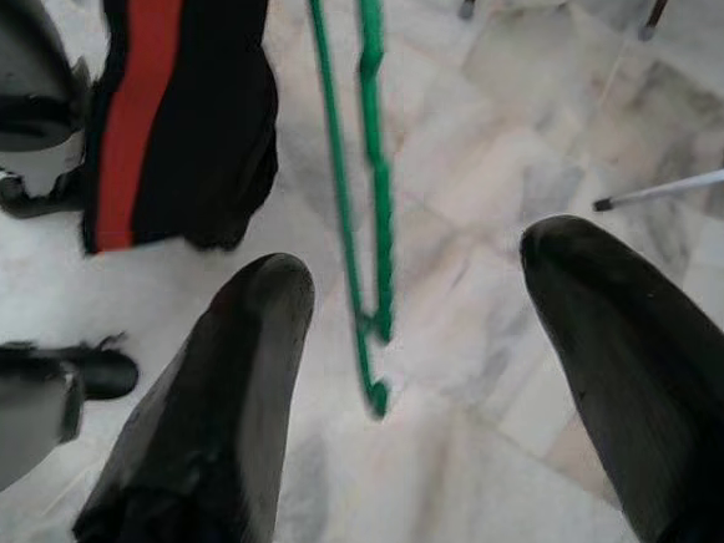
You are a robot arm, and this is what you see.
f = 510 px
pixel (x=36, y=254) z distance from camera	68.5 centimetres
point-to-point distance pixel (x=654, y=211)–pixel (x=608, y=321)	115.8 centimetres
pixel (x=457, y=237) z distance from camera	91.1 centimetres
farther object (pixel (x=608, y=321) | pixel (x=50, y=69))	pixel (x=50, y=69)
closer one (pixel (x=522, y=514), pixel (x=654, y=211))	pixel (x=522, y=514)
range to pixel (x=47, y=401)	36.4 centimetres
